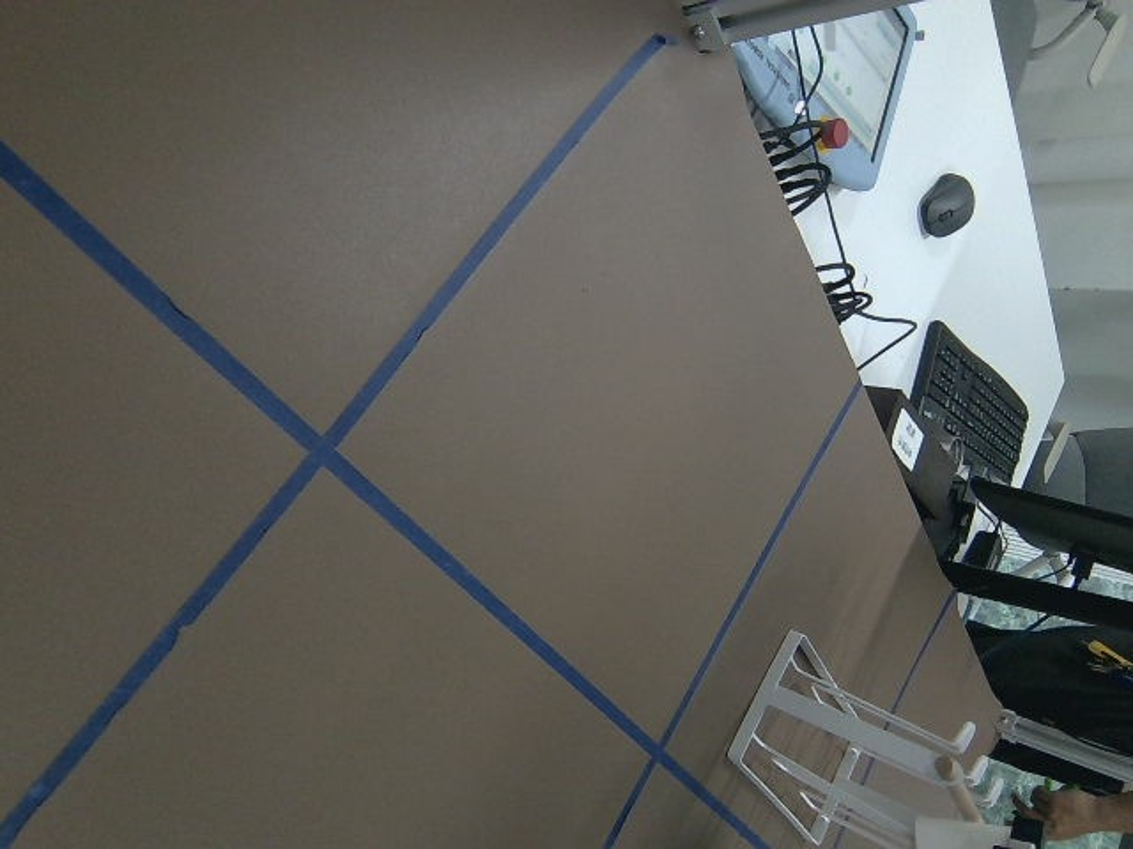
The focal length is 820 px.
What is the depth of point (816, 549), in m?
0.784
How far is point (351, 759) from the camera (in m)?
0.449
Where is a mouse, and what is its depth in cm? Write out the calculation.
Location: (949, 202)
Endpoints: (929, 189), (964, 224)
Size in pixels = √((964 - 929)² + (224 - 189)²) = 49 px
Actual size ≈ 6.8 cm
Depth = focal length · actual size / size in pixels = 820 · 6.8 / 49 = 113.8 cm
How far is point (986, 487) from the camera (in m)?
0.942
